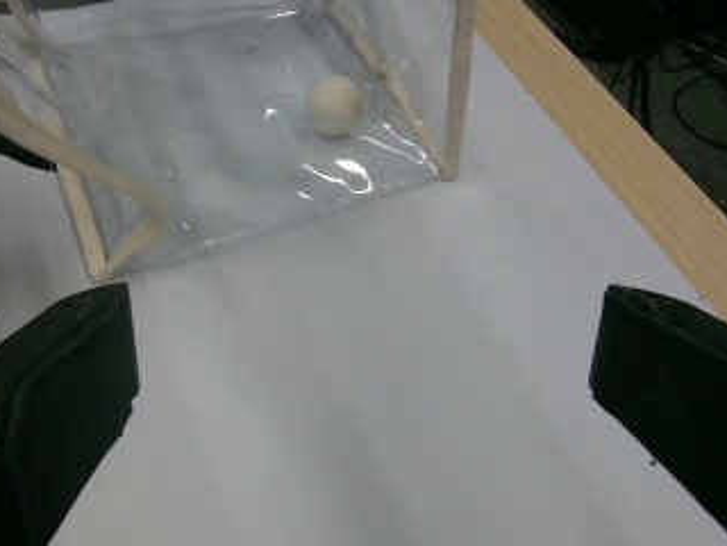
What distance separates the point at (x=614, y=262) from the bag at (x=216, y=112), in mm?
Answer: ~294mm.
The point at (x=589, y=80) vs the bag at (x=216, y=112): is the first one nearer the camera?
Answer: No.
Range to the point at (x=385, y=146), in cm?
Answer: ~35.9cm.
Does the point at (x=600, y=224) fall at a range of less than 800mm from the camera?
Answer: Yes.
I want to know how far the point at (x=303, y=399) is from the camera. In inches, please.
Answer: ~10.5in.
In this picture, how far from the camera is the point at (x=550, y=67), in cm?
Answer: ~46.3cm.
